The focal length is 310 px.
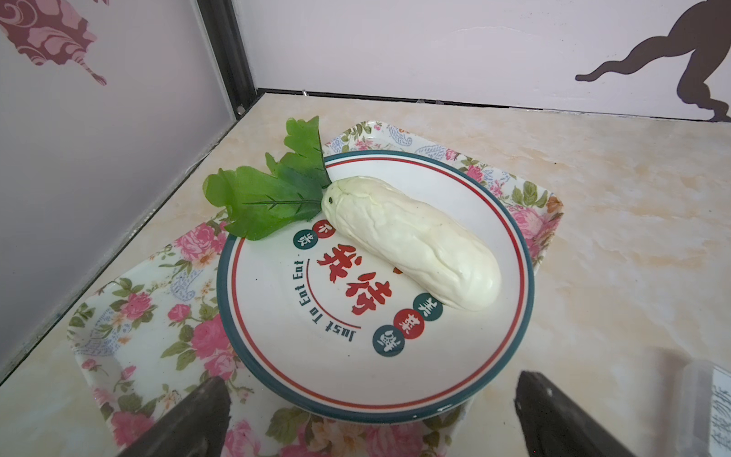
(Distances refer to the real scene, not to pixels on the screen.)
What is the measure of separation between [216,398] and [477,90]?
0.431m

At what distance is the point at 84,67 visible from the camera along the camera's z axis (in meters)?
0.258

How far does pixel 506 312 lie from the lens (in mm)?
174

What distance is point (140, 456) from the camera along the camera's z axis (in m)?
0.065

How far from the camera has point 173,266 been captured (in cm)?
21.6

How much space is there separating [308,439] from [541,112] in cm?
39.7

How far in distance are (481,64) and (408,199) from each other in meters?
0.296

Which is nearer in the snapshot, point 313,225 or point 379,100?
point 313,225

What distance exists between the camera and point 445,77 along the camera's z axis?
404 mm

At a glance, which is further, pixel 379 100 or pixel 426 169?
pixel 379 100

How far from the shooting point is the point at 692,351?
0.590 feet

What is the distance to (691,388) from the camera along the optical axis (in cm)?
15.6

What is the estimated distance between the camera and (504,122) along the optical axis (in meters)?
0.353

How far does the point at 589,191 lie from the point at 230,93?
17.63 inches

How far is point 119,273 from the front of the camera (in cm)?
22.2

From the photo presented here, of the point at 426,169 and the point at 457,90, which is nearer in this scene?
the point at 426,169

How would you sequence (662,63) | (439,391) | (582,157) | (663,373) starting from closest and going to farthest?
(439,391), (663,373), (582,157), (662,63)

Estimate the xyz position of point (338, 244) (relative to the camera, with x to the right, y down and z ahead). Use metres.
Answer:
(-0.019, 0.010, 0.223)

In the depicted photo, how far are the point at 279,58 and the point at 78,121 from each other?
0.248 meters

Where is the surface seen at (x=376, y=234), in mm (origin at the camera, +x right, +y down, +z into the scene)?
(7, 3, 181)

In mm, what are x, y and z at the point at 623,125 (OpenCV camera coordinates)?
(294, -110, 342)

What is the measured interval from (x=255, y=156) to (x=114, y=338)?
18.7 cm

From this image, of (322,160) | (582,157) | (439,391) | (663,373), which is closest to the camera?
(439,391)
